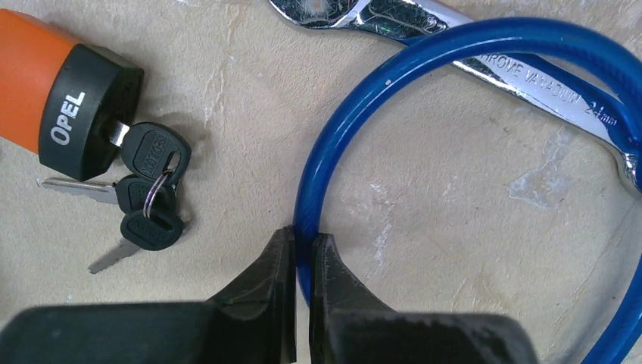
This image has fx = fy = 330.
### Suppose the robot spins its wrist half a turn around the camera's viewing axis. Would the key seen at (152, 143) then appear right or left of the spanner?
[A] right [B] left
A

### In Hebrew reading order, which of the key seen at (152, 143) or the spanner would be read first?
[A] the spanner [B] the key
A

